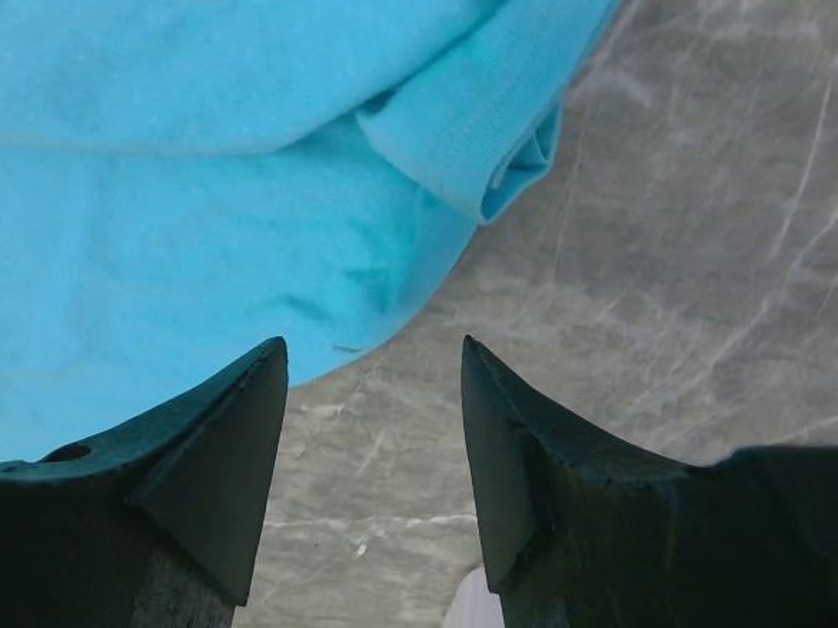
I'd like the distance from the camera to the turquoise cloth located at (200, 149). (Unit: metres) Answer: 0.163
